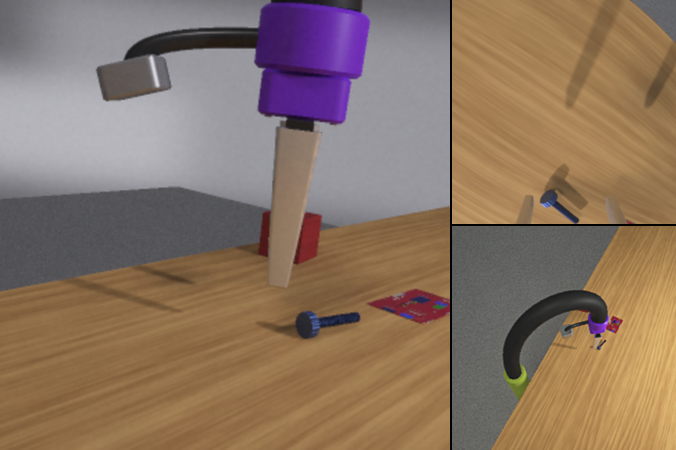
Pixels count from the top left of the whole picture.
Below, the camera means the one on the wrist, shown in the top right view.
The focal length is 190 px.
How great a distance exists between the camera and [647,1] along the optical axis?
0.938m

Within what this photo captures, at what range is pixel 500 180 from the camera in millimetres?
181

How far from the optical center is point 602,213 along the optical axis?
199mm

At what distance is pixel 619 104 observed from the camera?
161mm

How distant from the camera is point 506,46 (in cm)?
14.4

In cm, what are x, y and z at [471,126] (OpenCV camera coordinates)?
(-8.8, 1.4, 16.3)

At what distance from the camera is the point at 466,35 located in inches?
5.47

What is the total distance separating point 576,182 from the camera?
18.3 centimetres

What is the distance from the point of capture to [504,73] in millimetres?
150

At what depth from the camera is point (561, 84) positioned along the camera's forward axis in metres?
0.155
